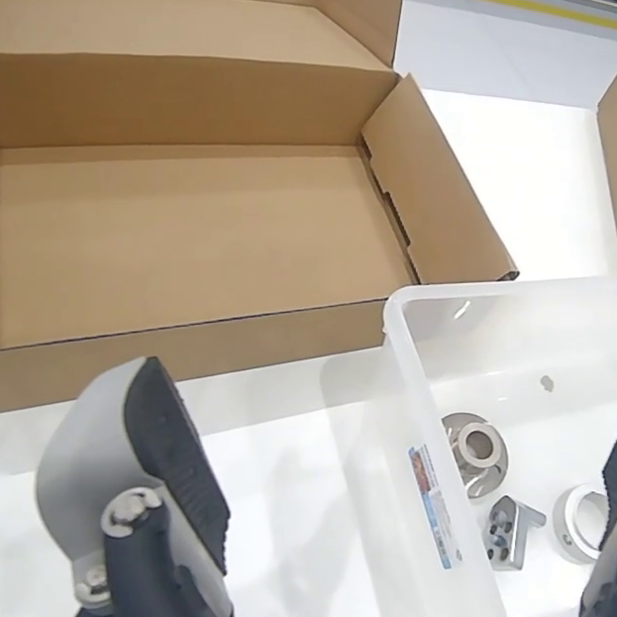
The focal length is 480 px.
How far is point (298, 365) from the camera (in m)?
0.309
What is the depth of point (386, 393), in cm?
31.8
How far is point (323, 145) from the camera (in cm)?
41.5
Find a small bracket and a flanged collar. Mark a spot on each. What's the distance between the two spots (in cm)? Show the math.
Small bracket: pixel (509, 532), depth ≈ 28.5 cm
Flanged collar: pixel (472, 449), depth ≈ 30.3 cm
Difference in the image plane ≈ 5.1 cm
Depth difference = 30.3 − 28.5 = 1.8 cm
Distance = √(difference in the image plane² + depth difference²) = √(5.1² + 1.8²) = 5.4 cm
